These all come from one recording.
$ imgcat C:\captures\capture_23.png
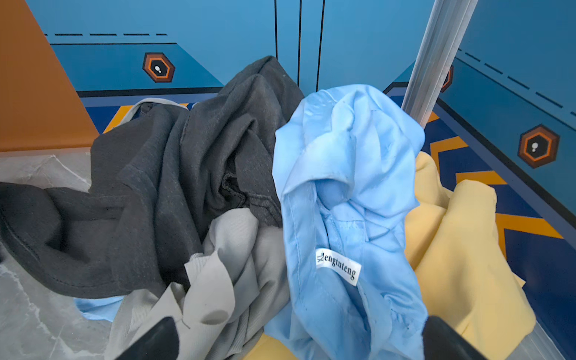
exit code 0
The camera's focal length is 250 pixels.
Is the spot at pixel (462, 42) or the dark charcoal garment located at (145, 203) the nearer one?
The dark charcoal garment located at (145, 203) sits closer.
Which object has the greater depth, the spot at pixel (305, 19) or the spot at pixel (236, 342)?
The spot at pixel (305, 19) is farther.
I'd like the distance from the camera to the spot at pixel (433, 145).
About 0.462 metres from the camera.
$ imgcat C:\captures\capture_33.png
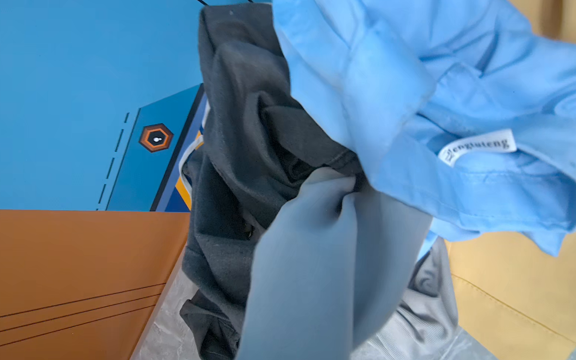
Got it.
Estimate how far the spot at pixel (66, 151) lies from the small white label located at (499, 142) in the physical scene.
Around 0.447 metres.
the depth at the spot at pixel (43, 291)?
About 0.425 metres.
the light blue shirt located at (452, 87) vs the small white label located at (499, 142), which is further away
The light blue shirt is more distant.
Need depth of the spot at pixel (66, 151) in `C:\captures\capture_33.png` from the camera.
I'd say 0.334 metres.
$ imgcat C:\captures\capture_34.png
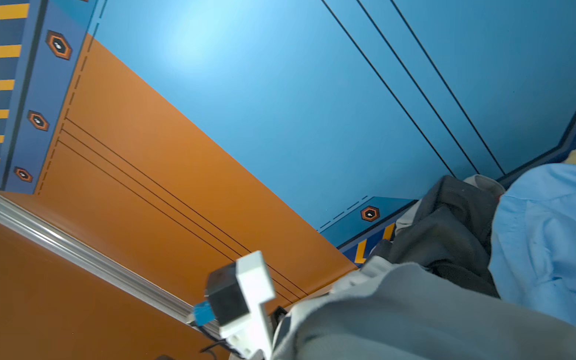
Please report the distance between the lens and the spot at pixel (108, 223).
That's 0.745 metres.
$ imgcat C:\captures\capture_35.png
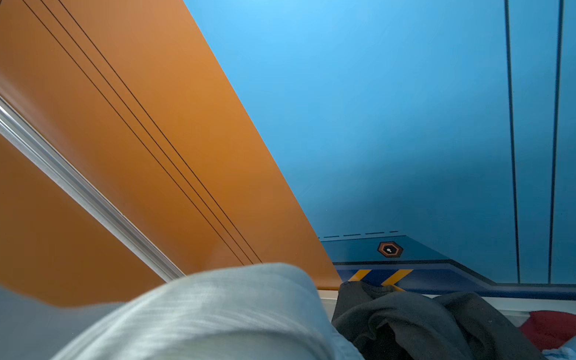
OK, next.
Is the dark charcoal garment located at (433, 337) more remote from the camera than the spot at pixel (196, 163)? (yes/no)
No
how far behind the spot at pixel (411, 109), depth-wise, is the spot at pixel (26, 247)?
0.323 metres more distance.
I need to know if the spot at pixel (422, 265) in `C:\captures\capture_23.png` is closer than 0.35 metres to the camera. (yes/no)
Yes
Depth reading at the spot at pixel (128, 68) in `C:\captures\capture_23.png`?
About 0.406 metres.
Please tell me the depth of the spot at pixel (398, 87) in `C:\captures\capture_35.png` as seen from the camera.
Around 0.297 metres.
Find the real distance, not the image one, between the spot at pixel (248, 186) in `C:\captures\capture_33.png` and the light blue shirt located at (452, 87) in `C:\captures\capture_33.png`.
0.166 metres or so.
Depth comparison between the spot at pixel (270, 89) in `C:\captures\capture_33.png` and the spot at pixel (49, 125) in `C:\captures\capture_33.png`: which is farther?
The spot at pixel (49, 125) in `C:\captures\capture_33.png`.
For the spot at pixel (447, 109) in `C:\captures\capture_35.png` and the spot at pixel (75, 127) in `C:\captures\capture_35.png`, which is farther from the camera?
The spot at pixel (75, 127) in `C:\captures\capture_35.png` sits farther back.
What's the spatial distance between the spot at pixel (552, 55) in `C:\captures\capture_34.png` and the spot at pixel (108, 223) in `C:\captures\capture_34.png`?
I'd say 1.048 metres.
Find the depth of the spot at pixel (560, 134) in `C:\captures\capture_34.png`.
0.428 metres.
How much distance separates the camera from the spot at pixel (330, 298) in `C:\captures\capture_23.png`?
The spot at pixel (330, 298) in `C:\captures\capture_23.png` sits about 0.185 metres away.
